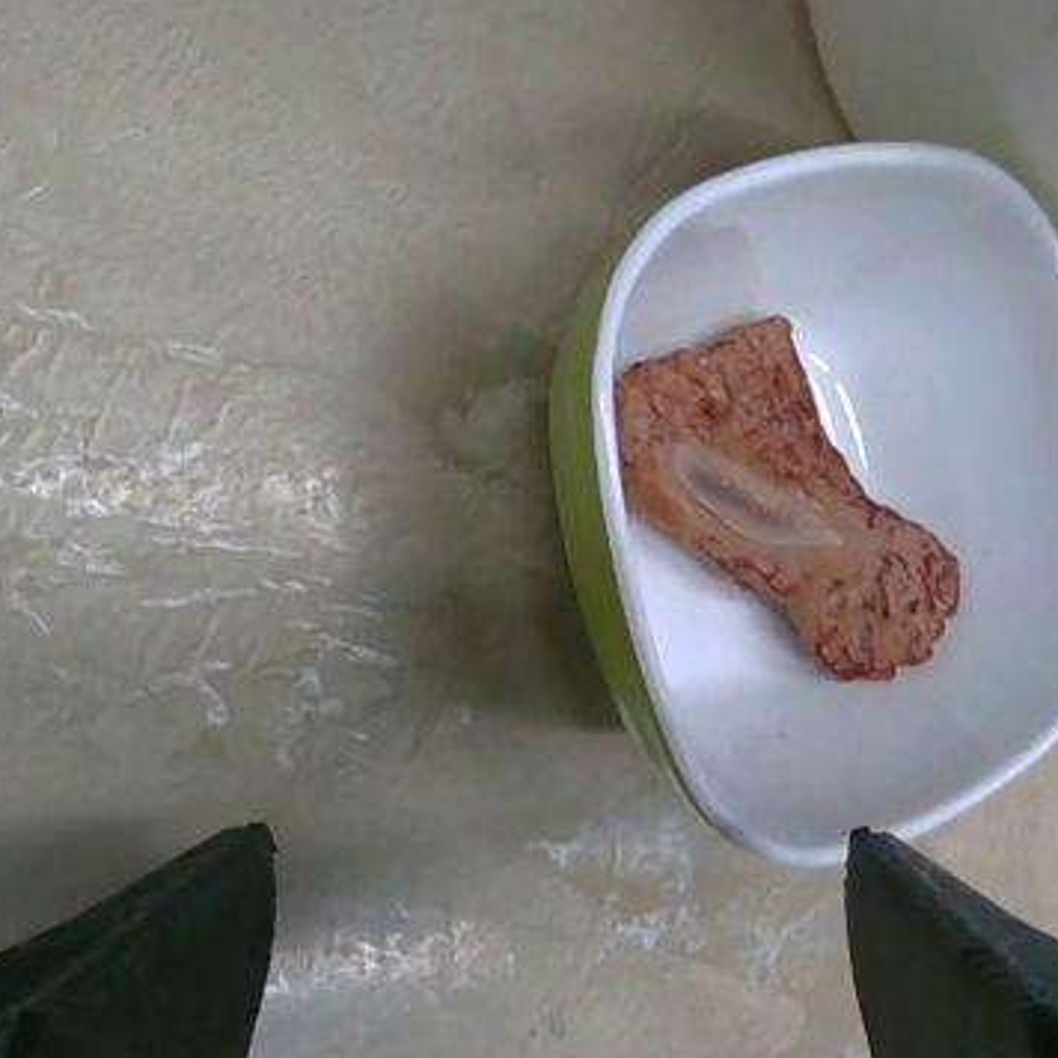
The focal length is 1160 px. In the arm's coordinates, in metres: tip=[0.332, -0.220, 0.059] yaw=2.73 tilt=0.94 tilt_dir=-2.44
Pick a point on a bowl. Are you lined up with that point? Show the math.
Bowl: at (913, 265)
Going straight down, the gripper lands at: (417, 813)
Offset right in the image ≈ 0.078 m
Offset up in the image ≈ 0.093 m
Image right, in the arm's axes = (cos(yaw), sin(yaw)) = (cos(2.73), sin(2.73)) = (-0.916, 0.400)
Image up, in the arm's axes = (-sin(yaw), cos(yaw)) = (-0.400, -0.916)
Move = offset right · image right + offset up · image up = 0.078 · (-0.916, 0.400) + 0.093 · (-0.400, -0.916) = (-0.109, -0.054) m
Goal = tip + move = (0.332, -0.220) + (-0.109, -0.054) = (0.223, -0.274) m
Distance to move = √((-0.109)² + (-0.054)²) = 0.122 m
Lined up (within 0.02 m)? 0.122 ≥ 0.02, so no
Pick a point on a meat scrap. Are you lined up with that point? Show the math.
Meat scrap: at (729, 459)
Going straight down, the gripper lands at: (417, 813)
Offset right in the image ≈ 0.046 m
Offset up in the image ≈ 0.058 m
Image right, in the arm's axes = (cos(yaw), sin(yaw)) = (cos(2.73), sin(2.73)) = (-0.916, 0.400)
Image up, in the arm's axes = (-sin(yaw), cos(yaw)) = (-0.400, -0.916)
Move = offset right · image right + offset up · image up = 0.046 · (-0.916, 0.400) + 0.058 · (-0.400, -0.916) = (-0.065, -0.035) m
Goal = tip + move = (0.332, -0.220) + (-0.065, -0.035) = (0.267, -0.255) m
Distance to move = √((-0.065)² + (-0.035)²) = 0.074 m
Lined up (within 0.02 m)? 0.074 ≥ 0.02, so no
